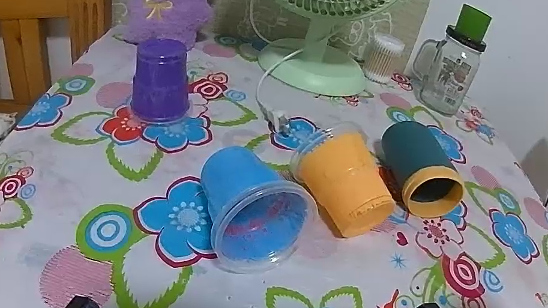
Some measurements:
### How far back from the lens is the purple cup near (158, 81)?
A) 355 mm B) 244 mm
A) 355 mm

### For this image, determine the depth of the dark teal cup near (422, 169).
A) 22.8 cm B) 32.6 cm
B) 32.6 cm

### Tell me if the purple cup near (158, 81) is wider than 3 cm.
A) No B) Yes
B) Yes

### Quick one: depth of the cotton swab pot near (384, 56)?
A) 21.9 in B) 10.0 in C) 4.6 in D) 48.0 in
A) 21.9 in

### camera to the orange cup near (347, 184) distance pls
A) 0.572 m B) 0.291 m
B) 0.291 m

